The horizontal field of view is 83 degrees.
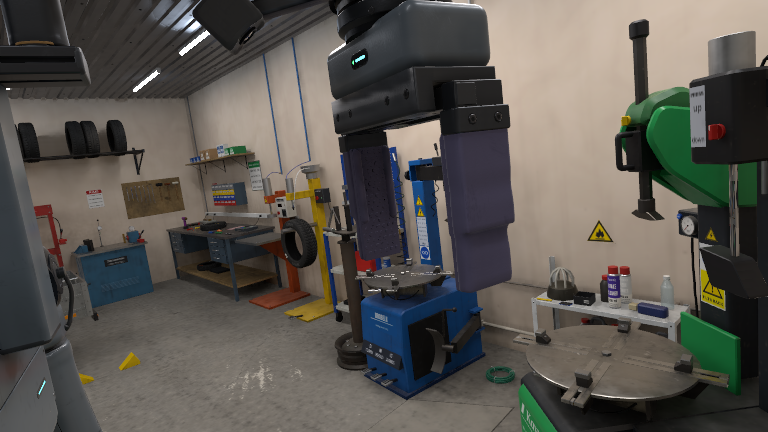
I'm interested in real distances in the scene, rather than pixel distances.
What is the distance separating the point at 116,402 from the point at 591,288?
12.018ft

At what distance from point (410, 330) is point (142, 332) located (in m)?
3.64

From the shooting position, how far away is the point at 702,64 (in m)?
2.29

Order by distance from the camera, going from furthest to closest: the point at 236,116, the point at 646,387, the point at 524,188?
the point at 236,116, the point at 524,188, the point at 646,387

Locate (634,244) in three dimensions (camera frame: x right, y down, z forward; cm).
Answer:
(154.1, 17.5, 269.0)

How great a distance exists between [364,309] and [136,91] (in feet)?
18.62

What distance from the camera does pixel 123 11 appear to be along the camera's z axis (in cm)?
363.3

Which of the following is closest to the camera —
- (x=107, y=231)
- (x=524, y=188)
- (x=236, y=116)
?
(x=524, y=188)

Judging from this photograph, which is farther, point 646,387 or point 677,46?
point 677,46

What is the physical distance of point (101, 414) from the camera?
3.28 meters

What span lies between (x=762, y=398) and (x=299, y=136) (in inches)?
183.47

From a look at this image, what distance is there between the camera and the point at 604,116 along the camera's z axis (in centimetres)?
268.5

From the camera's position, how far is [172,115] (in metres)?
7.60

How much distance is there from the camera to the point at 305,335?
14.178ft

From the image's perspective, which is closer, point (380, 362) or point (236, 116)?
point (380, 362)

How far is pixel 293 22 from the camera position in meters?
4.43

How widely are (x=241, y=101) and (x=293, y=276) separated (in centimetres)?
257.3

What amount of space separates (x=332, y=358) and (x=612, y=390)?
2.65 meters

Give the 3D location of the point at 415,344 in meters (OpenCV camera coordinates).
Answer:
(0.215, 0.878, 2.989)

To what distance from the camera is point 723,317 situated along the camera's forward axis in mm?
1651

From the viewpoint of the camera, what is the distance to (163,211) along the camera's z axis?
7.52 meters

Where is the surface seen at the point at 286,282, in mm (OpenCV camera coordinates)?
(-1368, 933, 6134)

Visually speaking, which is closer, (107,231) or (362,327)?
(362,327)
